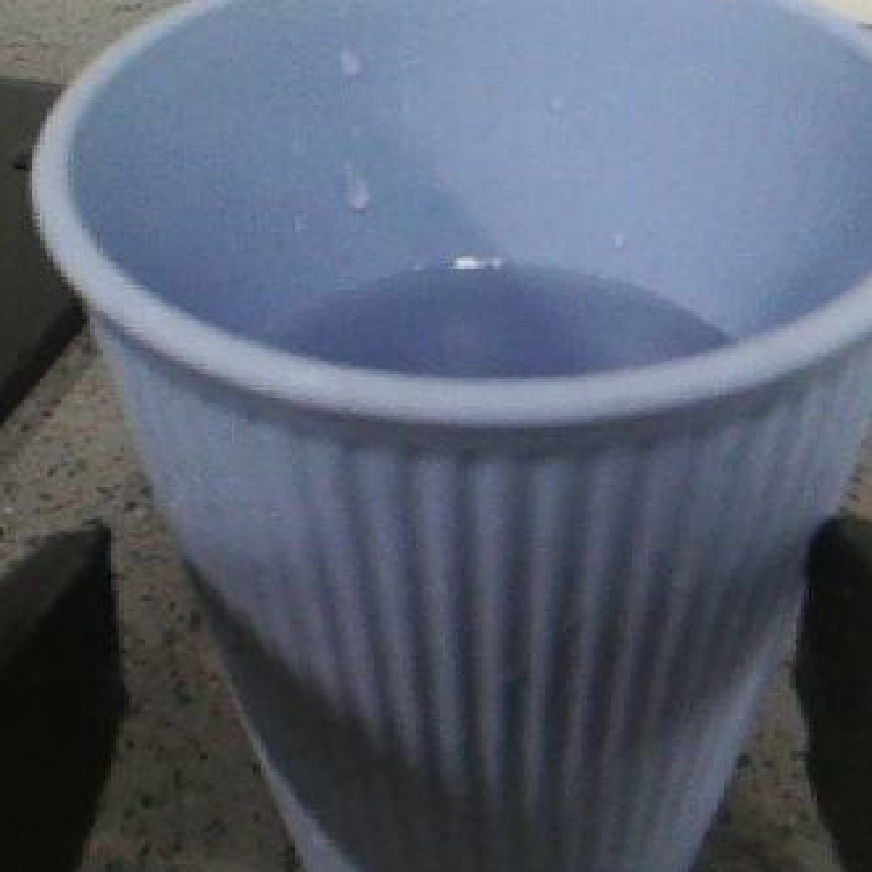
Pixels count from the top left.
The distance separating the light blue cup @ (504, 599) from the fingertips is 2.6 centimetres.
